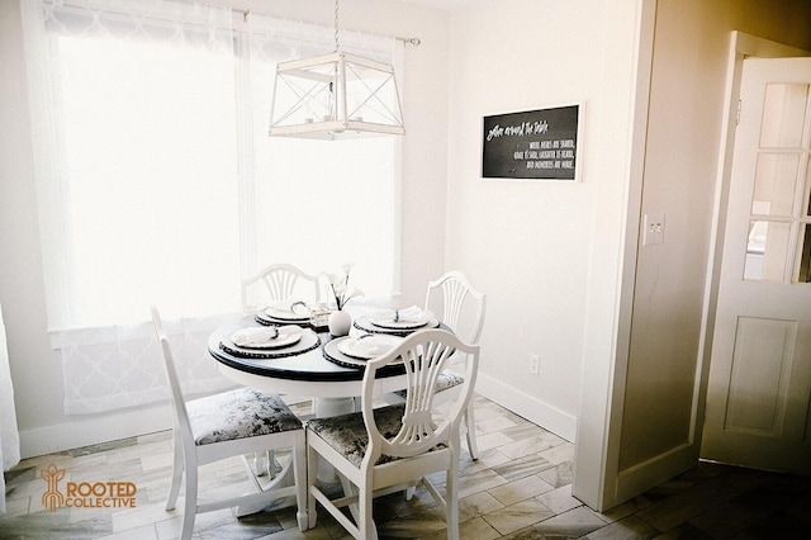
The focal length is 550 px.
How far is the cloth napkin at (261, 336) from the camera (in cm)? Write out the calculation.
Endpoints: (229, 338), (300, 336)
Real span ≈ 30.2 cm
Span in pixels = sqrt((300 - 229)^2 + (338 - 336)^2) = 71 px
Distance = focal length * real span / span in pixels = 550 * 30.2 / 71 = 233.9 cm
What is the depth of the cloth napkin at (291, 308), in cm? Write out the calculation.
Endpoints: (266, 308), (309, 308)
Real span ≈ 22.3 cm
Span in pixels = 309 - 266 = 43 px
Distance = focal length * real span / span in pixels = 550 * 22.3 / 43 = 285.2 cm
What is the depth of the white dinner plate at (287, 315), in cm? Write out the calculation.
Endpoints: (264, 314), (311, 317)
Real span ≈ 23.0 cm
Span in pixels = sqrt((311 - 264)^2 + (317 - 314)^2) = 47 px
Distance = focal length * real span / span in pixels = 550 * 23.0 / 47 = 269.1 cm
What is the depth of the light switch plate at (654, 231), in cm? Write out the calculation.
Endpoints: (652, 213), (652, 245)
Real span ≈ 13.6 cm
Span in pixels = 245 - 213 = 32 px
Distance = focal length * real span / span in pixels = 550 * 13.6 / 32 = 233.8 cm
